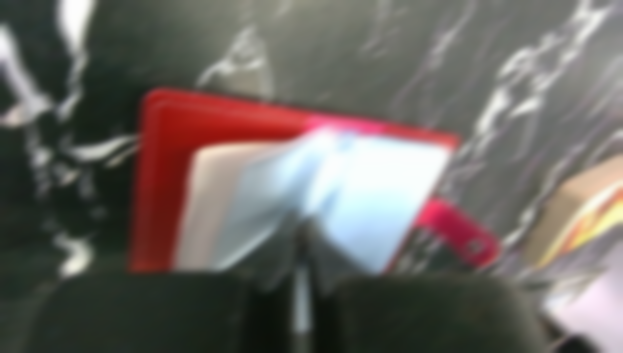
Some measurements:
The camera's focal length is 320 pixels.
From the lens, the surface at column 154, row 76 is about 3.9 inches away.
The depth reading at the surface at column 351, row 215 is 6.5 inches.
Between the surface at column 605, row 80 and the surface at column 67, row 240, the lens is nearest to the surface at column 67, row 240.
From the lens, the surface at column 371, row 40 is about 4.9 inches away.
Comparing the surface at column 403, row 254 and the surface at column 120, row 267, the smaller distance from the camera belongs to the surface at column 120, row 267.
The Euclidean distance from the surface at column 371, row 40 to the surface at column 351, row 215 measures 3.3 inches.
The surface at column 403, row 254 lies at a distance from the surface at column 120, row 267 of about 7.1 inches.
